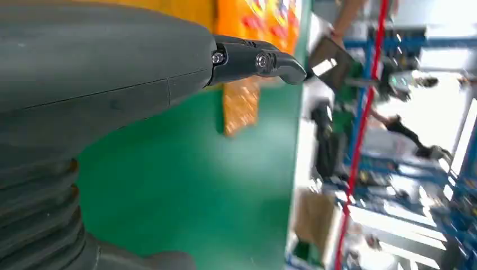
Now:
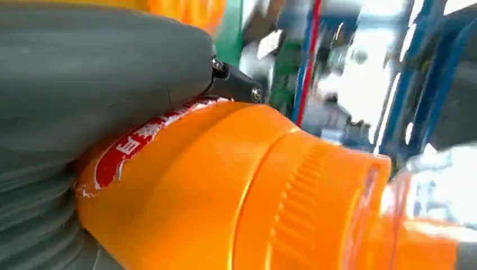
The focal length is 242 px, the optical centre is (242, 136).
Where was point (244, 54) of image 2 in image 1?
[306, 85]
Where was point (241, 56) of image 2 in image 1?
[304, 87]
